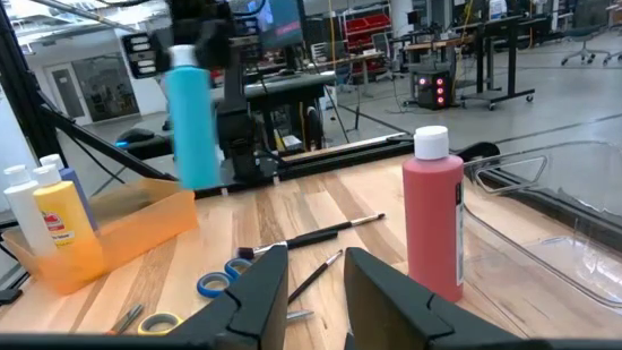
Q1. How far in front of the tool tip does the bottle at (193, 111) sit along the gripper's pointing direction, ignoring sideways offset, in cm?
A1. 31.0 cm

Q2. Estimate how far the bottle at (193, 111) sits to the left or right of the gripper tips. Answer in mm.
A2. 107 mm left

